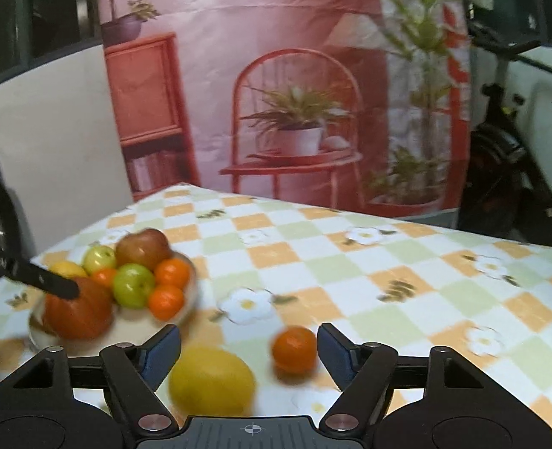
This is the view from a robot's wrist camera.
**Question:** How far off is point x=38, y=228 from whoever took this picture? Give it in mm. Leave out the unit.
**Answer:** 1105

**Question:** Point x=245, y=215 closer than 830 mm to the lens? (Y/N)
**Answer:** Y

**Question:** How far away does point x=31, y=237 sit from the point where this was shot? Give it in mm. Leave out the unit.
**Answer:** 1107

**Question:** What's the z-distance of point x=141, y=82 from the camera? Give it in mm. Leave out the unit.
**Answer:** 766

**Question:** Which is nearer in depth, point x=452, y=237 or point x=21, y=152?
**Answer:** point x=452, y=237

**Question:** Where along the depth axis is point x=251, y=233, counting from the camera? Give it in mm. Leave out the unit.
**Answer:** 453

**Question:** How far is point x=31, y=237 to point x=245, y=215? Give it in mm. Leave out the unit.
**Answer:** 1186

